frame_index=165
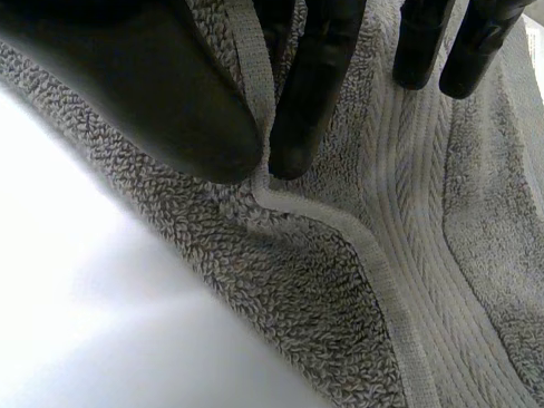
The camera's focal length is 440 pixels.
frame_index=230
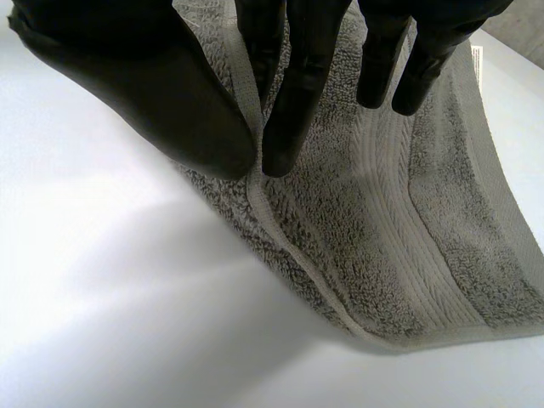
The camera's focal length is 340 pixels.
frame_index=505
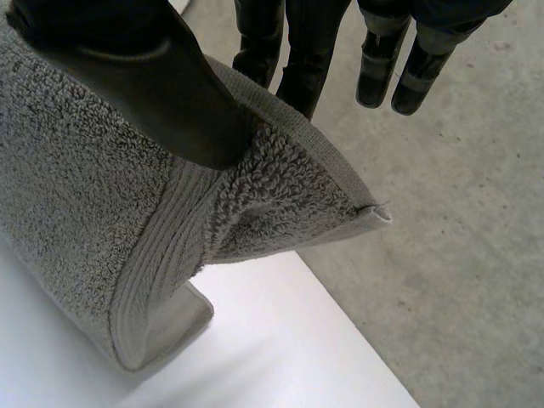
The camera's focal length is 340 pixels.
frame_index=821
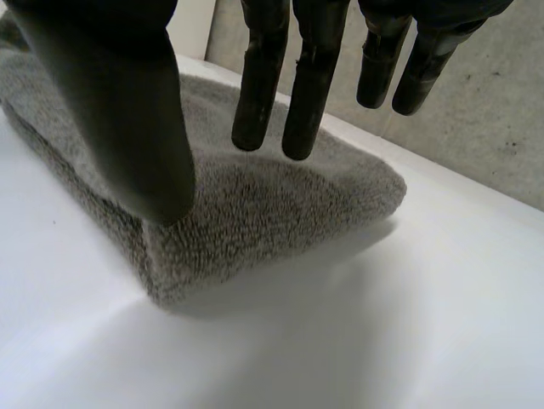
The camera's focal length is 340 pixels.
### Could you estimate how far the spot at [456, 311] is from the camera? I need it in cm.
23.8

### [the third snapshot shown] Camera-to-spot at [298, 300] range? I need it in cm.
63.8

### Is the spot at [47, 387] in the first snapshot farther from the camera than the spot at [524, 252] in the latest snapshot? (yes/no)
no

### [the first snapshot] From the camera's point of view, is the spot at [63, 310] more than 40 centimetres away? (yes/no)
no

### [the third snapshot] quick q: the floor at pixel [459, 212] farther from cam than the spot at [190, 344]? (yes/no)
yes

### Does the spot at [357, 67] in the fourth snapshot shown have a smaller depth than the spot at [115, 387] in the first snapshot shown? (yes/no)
no

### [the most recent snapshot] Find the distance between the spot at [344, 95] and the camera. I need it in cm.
71.1

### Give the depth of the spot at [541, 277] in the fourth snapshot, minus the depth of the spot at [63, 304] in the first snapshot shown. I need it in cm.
13.9

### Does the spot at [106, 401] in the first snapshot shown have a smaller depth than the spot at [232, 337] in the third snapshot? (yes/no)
yes

